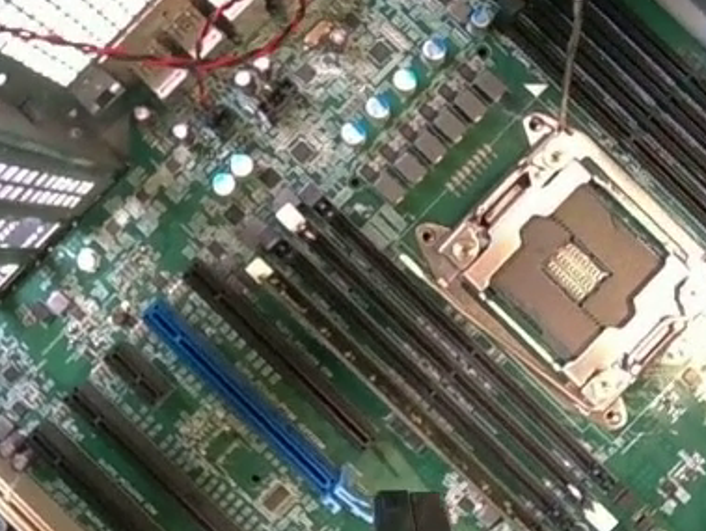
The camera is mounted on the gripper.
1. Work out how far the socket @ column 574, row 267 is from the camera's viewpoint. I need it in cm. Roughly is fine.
27 cm
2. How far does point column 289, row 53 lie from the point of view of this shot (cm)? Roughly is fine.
27 cm
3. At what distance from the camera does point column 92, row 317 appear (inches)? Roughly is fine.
11 in
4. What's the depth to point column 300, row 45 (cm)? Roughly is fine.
27 cm
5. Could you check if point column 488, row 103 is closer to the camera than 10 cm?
no
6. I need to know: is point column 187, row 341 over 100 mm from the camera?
yes
